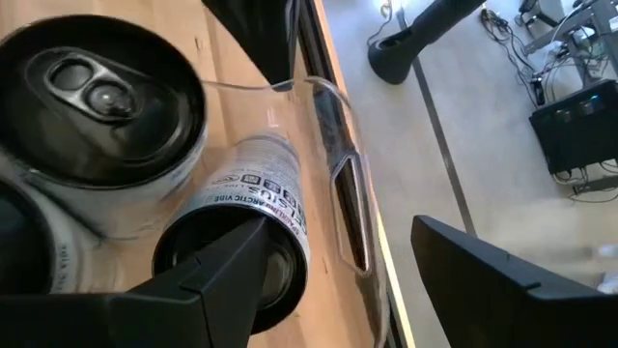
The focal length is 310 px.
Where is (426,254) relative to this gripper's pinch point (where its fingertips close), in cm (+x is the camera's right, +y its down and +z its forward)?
(2.3, 0.6, -1.5)

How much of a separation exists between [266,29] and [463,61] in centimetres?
225.9

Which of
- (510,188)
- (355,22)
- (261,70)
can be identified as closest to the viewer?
(261,70)

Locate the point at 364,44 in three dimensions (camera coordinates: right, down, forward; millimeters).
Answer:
(265, -682, 1653)

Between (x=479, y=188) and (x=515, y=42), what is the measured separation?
1.488 m

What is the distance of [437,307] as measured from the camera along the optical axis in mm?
88

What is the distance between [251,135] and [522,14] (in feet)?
10.729

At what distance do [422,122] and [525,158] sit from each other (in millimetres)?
941

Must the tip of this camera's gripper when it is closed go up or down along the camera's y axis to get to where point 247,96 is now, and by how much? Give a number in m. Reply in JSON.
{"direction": "up", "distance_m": 0.089}

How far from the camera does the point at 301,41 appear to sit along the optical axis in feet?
1.083

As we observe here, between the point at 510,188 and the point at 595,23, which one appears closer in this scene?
the point at 510,188

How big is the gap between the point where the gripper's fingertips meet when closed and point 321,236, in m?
0.175

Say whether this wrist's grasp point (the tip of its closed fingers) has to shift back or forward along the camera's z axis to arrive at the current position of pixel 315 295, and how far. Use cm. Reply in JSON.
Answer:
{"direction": "forward", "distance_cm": 15.4}

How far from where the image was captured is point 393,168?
1502 mm

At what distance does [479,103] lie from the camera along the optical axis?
2.020 metres

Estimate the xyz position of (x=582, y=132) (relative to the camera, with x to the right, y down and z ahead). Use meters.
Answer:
(1.747, -0.265, 2.016)

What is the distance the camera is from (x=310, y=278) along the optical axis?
0.265 metres

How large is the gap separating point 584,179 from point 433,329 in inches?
69.58

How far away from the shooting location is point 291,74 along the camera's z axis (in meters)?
0.187

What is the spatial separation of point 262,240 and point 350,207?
209mm

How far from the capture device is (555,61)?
7.954 ft

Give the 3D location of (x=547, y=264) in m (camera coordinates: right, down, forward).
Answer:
(1.406, 0.548, 1.872)

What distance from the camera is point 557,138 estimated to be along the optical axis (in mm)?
2135

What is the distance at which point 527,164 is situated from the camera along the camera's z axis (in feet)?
6.835

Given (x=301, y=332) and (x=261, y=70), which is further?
(x=301, y=332)

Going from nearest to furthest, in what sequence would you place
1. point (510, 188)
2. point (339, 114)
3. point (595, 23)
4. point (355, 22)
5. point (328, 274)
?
1. point (328, 274)
2. point (339, 114)
3. point (355, 22)
4. point (510, 188)
5. point (595, 23)
